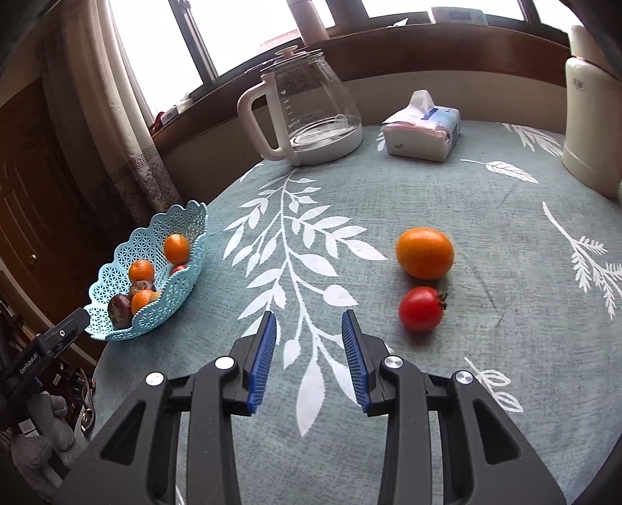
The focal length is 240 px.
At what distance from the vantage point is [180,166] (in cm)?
82.5

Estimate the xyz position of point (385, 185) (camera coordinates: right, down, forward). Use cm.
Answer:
(8.6, -8.0, 25.4)

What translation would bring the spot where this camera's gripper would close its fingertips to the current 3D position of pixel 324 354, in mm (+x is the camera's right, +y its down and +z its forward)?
(9, 29, 22)

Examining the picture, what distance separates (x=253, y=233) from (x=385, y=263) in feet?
0.518

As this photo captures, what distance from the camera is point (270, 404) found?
5.30 inches

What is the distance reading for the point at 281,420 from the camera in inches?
4.91

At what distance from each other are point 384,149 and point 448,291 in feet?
0.885

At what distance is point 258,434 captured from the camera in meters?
0.119

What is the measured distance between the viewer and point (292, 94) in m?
0.312

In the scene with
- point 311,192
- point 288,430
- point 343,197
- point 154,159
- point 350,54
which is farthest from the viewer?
point 154,159

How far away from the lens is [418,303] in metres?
0.131

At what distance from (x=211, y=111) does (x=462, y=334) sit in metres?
0.811

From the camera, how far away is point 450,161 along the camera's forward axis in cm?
25.7

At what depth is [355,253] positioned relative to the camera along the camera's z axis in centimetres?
20.5

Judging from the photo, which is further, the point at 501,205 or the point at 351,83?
the point at 351,83

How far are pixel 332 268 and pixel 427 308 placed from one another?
0.093 metres

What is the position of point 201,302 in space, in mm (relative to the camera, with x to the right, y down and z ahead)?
(-112, 48, 228)

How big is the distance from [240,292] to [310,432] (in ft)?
0.467

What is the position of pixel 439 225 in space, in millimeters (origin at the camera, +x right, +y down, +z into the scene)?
(117, -28, 193)

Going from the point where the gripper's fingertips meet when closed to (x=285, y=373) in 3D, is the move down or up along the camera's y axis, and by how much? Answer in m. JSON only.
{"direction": "down", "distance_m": 0.044}

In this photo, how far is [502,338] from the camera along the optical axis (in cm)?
10.9

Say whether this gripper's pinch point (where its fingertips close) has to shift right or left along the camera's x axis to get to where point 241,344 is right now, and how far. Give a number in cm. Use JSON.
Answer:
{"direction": "left", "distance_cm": 2.9}

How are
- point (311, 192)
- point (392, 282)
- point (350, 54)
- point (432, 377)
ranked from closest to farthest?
point (432, 377), point (392, 282), point (311, 192), point (350, 54)

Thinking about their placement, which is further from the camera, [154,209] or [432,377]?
[154,209]

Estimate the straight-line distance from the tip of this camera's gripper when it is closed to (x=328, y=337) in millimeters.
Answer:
38

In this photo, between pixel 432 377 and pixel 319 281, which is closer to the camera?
pixel 432 377
